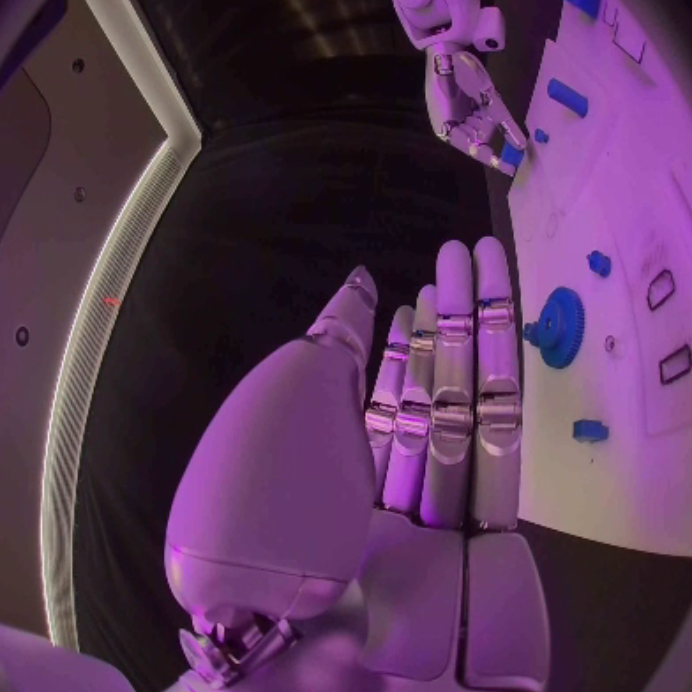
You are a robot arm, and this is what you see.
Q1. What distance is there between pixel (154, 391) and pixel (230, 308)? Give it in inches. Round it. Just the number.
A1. 18

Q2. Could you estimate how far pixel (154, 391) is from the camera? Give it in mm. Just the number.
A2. 803

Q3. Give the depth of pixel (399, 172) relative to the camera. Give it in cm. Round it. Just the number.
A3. 83

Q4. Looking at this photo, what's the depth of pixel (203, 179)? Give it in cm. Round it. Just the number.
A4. 118

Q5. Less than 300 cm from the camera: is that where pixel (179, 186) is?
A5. yes

